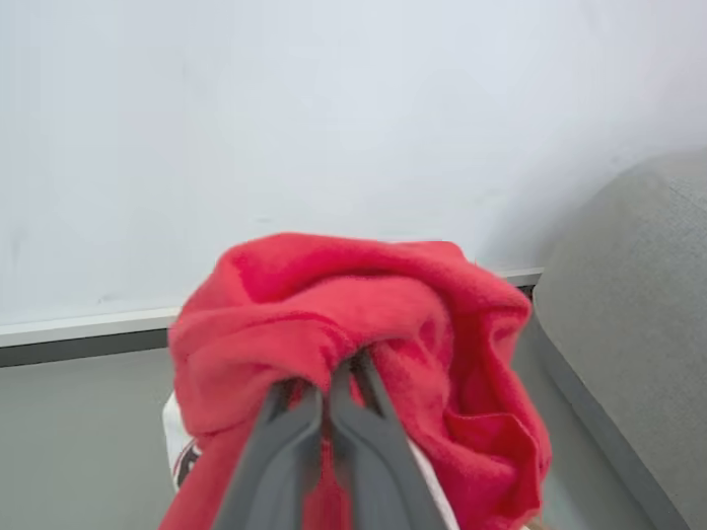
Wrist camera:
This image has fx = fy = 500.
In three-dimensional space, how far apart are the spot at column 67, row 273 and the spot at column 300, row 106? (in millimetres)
approx 339 millimetres
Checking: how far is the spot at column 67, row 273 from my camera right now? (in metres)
It's roughly 0.571 metres from the lens.
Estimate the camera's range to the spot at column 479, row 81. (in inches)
It's 23.1 inches away.
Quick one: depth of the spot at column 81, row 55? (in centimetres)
It's roughly 44.5 centimetres from the lens.
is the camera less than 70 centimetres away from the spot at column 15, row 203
Yes
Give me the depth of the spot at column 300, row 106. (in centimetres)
Somewhere near 53.9 centimetres.
